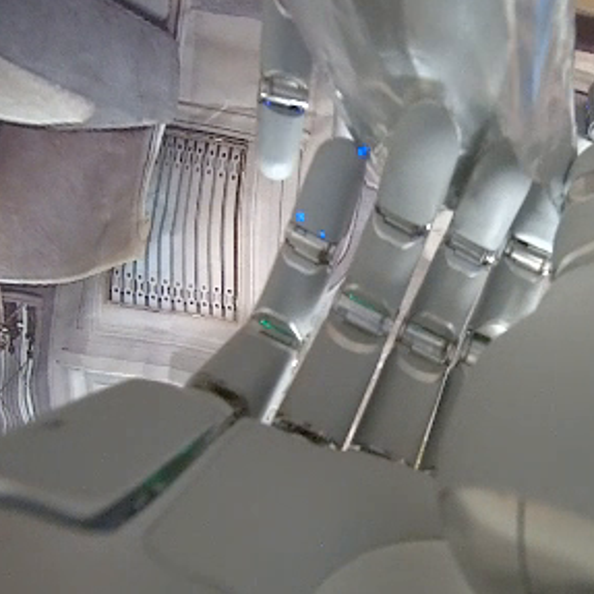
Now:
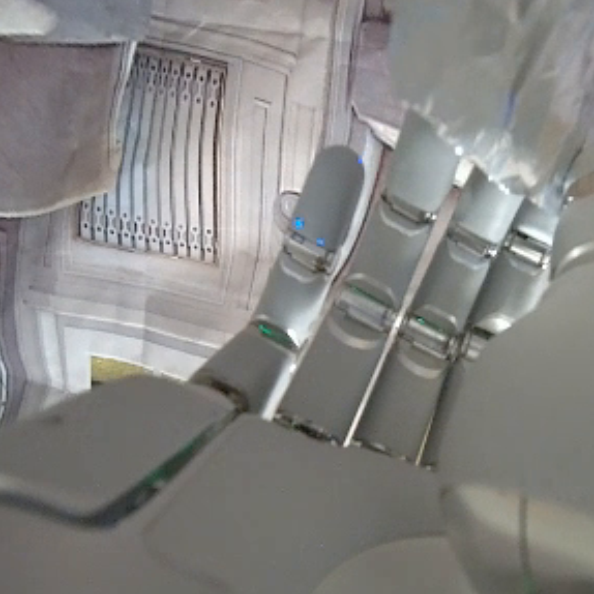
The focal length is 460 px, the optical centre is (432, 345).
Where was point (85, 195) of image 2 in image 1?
[116, 262]
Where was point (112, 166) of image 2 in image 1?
[142, 235]
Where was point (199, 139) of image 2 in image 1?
[221, 208]
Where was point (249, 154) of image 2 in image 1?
[267, 220]
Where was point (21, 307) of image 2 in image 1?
[54, 366]
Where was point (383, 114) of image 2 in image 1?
hidden
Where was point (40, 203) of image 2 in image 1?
[74, 270]
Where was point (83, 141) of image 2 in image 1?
[115, 214]
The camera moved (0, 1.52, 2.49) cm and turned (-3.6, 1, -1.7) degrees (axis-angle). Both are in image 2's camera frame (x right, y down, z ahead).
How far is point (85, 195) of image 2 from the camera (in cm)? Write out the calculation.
Same point in image 1: (116, 262)
Lens distortion: small, but non-square pixels can throw off triangulation
Depth by eye ≈ 46.5 cm
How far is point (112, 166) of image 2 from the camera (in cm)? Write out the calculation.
Same point in image 1: (142, 235)
Lens distortion: small, but non-square pixels can throw off triangulation
Depth by eye ≈ 45.9 cm
